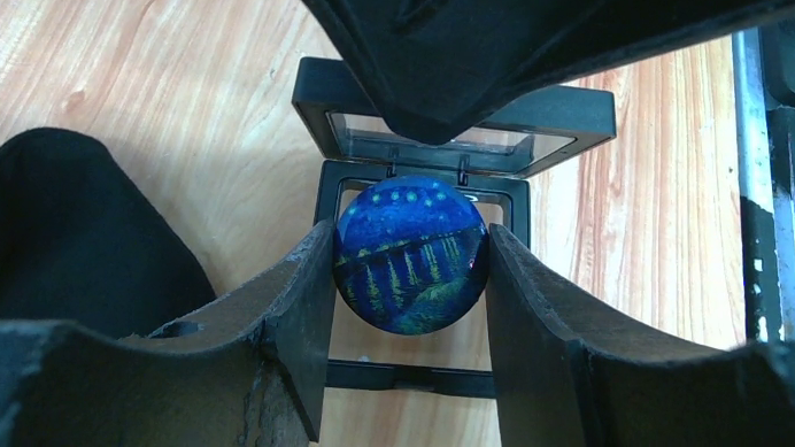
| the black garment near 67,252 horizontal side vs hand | left |
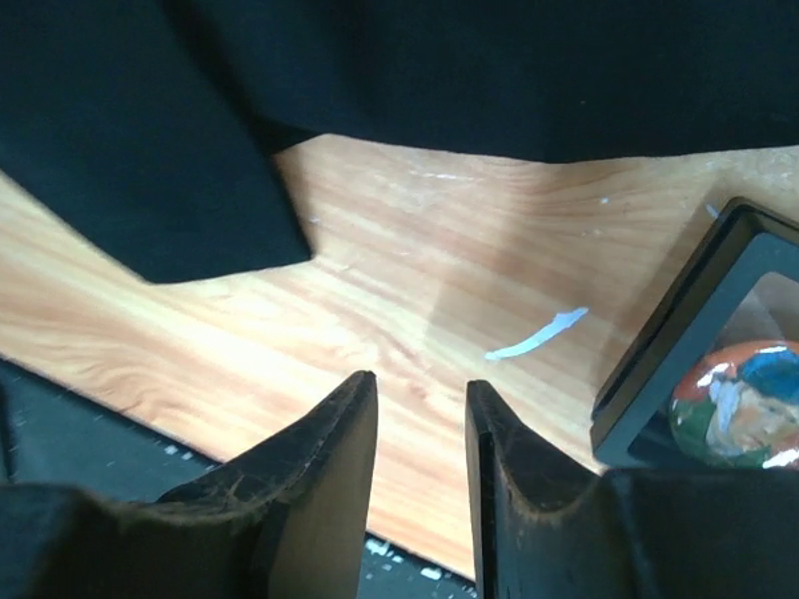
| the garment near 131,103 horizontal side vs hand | left |
